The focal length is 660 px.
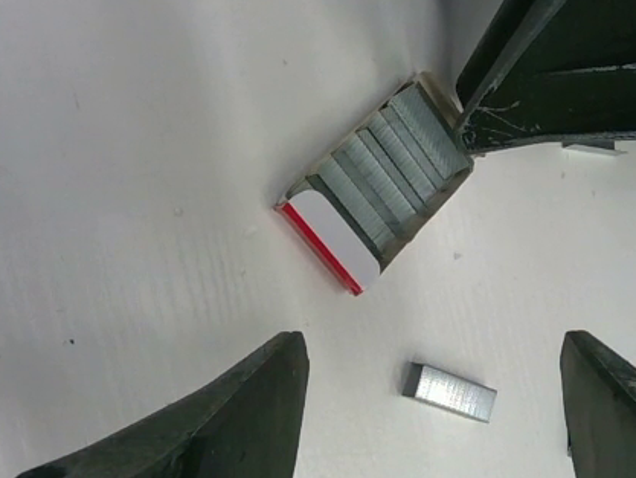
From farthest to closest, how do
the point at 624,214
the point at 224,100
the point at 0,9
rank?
the point at 624,214
the point at 224,100
the point at 0,9

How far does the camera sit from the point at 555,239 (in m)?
0.268

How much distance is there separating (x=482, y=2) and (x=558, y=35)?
0.082m

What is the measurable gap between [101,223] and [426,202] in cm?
10.5

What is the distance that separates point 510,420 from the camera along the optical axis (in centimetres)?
24.9

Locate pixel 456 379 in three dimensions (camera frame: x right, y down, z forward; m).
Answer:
(0.050, 0.050, 0.231)

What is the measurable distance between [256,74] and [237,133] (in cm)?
2.1

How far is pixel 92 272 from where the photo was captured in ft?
0.619

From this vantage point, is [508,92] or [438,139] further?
[438,139]

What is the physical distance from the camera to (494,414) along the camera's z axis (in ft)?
0.806

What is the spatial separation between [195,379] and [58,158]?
0.229 feet

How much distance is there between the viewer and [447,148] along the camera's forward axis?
237 mm

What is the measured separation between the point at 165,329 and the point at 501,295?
0.127 metres

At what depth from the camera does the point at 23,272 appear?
0.181m

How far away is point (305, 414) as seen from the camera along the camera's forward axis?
21.1 centimetres

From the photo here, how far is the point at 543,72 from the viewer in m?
0.195

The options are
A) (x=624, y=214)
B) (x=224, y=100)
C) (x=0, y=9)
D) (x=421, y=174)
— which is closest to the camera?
(x=0, y=9)

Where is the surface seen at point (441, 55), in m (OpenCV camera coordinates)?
(0.047, -0.069, 0.248)

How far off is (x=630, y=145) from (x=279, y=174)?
181 millimetres

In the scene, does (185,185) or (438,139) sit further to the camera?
(438,139)

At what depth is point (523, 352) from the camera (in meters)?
0.255

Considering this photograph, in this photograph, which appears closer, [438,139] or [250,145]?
[250,145]

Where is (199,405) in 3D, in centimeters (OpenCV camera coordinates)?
(-1.7, 2.5, 10.4)
